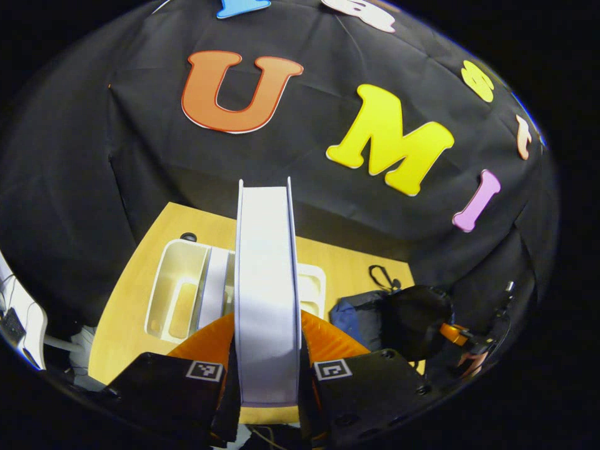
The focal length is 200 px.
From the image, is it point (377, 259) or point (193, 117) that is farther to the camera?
point (377, 259)

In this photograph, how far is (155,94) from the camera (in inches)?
11.60

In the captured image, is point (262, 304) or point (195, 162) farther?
point (195, 162)

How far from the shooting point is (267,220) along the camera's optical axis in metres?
0.120

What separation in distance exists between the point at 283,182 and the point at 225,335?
523mm

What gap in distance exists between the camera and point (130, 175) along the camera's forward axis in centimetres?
47.9

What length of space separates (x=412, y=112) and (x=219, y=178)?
603 millimetres

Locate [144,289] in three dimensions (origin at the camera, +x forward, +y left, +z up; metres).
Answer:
(0.359, 0.381, -0.186)

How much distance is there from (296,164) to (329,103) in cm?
21.4

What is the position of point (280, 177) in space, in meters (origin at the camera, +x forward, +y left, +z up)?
(0.554, 0.054, 0.154)

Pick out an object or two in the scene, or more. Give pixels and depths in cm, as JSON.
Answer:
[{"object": "bookshelf", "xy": [177, 294], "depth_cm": 39.0}]

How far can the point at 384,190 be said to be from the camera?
1.913ft

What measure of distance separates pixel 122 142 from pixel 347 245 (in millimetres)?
923

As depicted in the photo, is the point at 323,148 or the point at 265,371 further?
the point at 323,148

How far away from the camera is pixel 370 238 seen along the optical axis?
2.415 ft

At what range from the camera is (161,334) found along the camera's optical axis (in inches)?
11.47

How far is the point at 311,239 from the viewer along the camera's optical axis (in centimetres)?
75.7

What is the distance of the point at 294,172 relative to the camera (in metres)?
0.544
